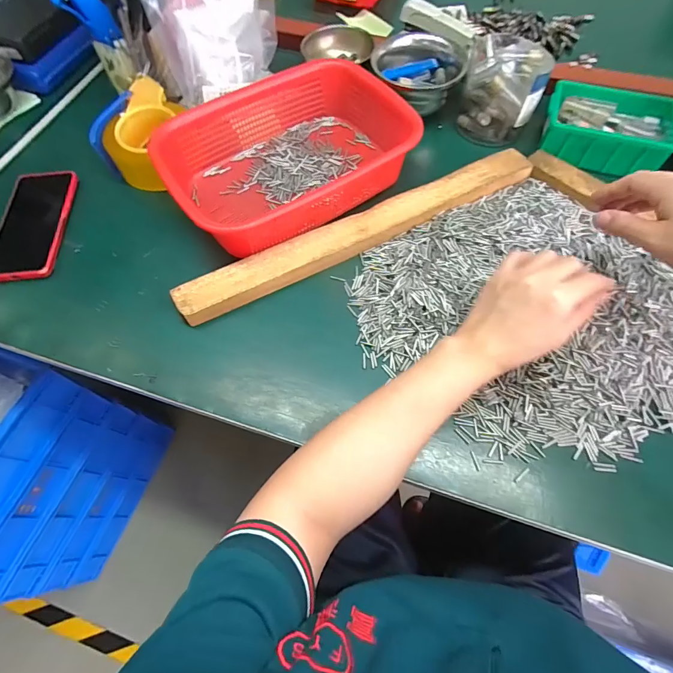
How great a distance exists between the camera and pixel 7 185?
1.612 ft

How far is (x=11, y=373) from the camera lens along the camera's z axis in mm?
714

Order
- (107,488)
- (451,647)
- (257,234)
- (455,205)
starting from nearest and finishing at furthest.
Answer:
(451,647), (257,234), (455,205), (107,488)

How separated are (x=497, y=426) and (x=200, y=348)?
30.5 cm

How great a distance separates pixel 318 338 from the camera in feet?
1.330

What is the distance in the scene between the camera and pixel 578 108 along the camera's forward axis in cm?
45.9

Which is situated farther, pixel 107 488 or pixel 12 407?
pixel 107 488

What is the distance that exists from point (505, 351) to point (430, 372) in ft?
0.199

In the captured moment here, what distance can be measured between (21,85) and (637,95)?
0.844 m

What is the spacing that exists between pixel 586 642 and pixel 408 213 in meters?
0.394

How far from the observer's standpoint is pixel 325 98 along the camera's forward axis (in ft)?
1.703

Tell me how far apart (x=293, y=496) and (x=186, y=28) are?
562 mm

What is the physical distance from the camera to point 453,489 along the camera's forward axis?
0.330m

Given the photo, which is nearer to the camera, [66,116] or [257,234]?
[257,234]

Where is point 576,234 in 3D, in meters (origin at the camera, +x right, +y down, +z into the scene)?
(0.275, -0.117, 0.434)

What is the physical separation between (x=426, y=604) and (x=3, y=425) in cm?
67.1

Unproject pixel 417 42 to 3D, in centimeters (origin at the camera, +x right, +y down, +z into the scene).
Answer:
(10.7, -39.0, 50.2)

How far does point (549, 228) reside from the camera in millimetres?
437

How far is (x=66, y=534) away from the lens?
2.609ft

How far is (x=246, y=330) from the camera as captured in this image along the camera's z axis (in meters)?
0.412

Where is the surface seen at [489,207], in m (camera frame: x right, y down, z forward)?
(0.185, -0.155, 0.456)

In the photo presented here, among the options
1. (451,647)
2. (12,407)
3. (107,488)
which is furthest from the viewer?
(107,488)

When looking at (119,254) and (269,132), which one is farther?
(269,132)
